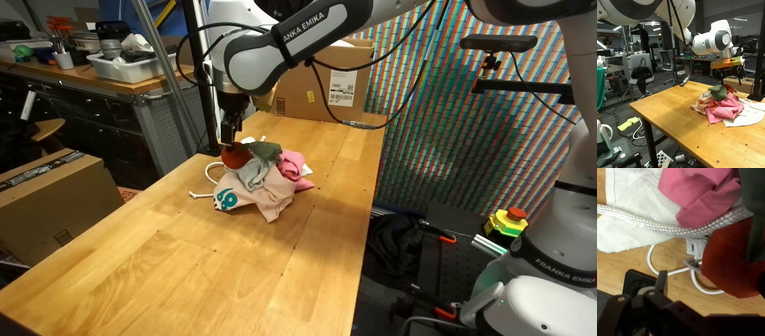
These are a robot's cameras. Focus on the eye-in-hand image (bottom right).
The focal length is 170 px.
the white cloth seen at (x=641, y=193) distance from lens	24.3 cm.
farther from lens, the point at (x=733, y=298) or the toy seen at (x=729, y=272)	The point at (x=733, y=298).
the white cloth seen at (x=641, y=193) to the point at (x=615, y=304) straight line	18.2 cm.
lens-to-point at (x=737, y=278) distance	16.0 cm.
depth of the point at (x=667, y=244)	27.8 cm.
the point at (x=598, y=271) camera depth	33.2 cm.
